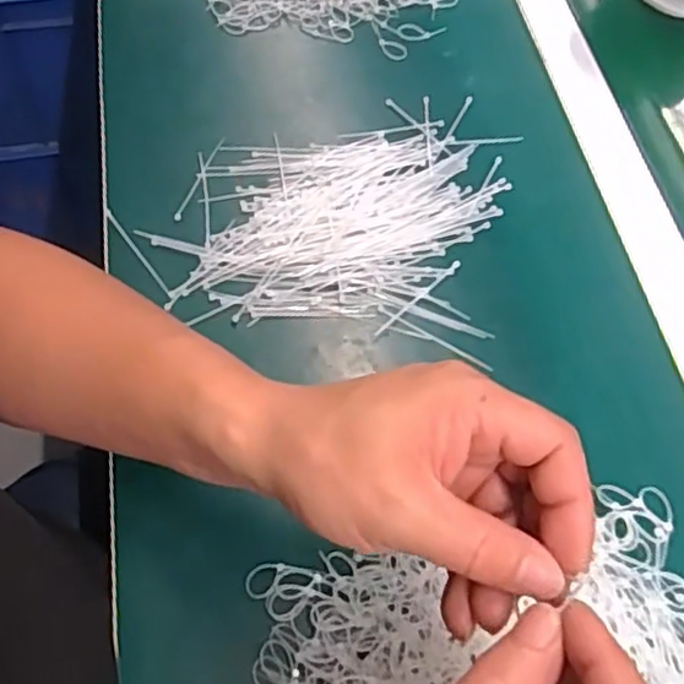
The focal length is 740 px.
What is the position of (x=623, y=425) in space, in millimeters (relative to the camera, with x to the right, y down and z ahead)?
(164, 46, 467)

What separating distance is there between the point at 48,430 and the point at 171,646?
12.6cm

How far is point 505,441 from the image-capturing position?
27.8 centimetres

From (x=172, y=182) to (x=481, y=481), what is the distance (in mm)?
308

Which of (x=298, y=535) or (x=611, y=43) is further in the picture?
(x=611, y=43)

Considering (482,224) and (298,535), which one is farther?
(482,224)

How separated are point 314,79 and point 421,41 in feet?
0.318

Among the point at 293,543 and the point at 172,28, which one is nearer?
the point at 293,543

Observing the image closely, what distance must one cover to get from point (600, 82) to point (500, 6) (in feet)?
0.458

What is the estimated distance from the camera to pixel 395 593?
395mm

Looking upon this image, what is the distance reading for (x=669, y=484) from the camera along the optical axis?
0.449m

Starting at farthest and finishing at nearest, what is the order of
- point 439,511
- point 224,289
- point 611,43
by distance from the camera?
1. point 611,43
2. point 224,289
3. point 439,511

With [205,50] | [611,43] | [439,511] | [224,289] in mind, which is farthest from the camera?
[611,43]

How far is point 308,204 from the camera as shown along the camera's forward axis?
19.52 inches

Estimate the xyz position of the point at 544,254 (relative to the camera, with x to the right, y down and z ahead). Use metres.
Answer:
(0.134, -0.062, 0.511)

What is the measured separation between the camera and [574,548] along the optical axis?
0.278 meters

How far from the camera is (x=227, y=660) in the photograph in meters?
0.386

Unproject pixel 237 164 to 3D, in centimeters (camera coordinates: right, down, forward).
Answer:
(-7.7, -12.8, 51.2)

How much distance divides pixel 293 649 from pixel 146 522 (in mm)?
101

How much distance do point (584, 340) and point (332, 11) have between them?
0.324 m

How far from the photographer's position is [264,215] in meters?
0.493

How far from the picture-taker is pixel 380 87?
0.550 m

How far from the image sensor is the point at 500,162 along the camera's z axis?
1.736ft
